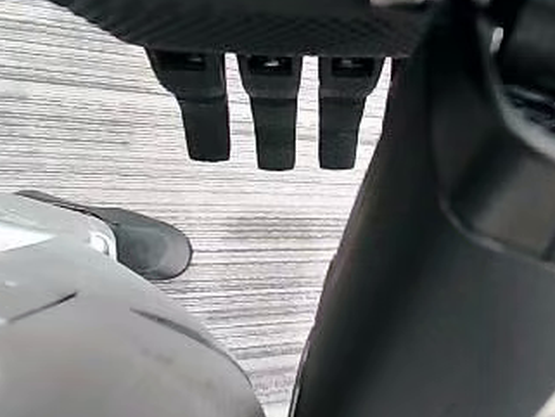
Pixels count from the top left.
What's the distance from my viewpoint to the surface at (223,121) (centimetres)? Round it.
Around 14 cm.
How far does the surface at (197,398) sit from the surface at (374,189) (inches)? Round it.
Around 3 in.
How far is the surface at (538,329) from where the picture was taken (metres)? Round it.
Around 0.06 m.
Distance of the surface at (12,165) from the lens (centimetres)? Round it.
Around 53 cm.
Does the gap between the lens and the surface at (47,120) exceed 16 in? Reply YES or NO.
YES.
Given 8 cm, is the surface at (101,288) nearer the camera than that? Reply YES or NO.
NO.
